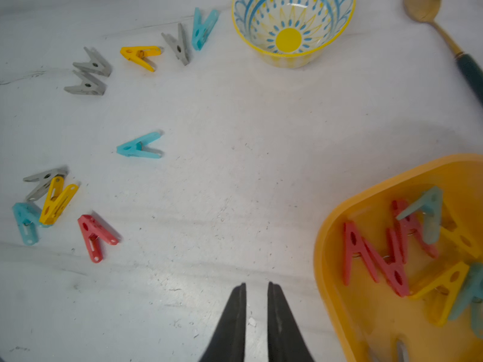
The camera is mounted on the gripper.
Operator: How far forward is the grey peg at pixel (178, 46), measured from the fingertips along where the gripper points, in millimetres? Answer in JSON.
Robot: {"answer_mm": 268}
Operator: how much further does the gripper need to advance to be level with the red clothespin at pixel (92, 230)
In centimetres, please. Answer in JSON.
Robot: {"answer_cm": 12.9}
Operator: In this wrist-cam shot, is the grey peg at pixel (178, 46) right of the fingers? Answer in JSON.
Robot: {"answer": false}
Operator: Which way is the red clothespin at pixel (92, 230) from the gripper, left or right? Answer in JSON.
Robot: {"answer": "left"}
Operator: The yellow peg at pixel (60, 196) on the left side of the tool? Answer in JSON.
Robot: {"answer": true}
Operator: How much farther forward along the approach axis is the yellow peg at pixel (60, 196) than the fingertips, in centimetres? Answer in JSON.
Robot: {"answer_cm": 16.1}
